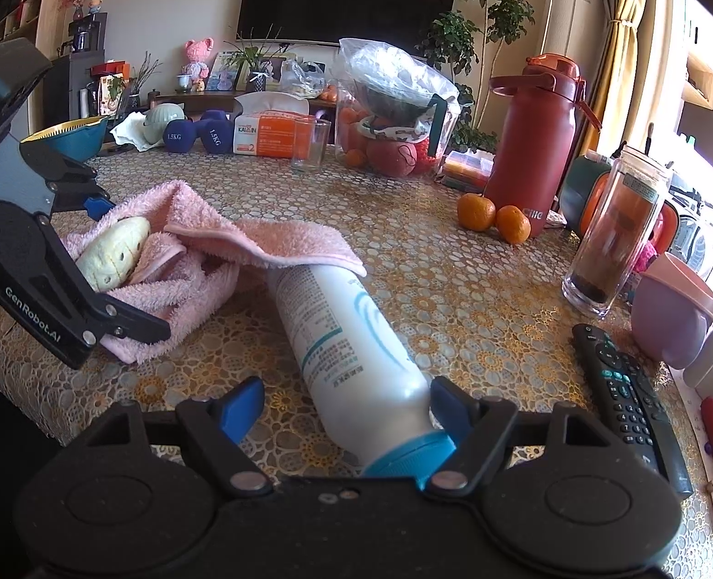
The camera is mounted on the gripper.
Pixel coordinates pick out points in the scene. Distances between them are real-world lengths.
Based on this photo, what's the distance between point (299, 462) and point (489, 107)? Around 73.5 inches
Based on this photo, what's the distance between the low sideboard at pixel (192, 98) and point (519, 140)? Around 76.4 inches
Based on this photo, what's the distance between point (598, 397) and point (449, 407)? Around 6.8 inches
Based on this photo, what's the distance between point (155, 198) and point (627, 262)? Around 15.9 inches
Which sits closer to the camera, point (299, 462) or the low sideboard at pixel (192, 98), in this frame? Point (299, 462)
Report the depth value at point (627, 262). Around 10.1 inches
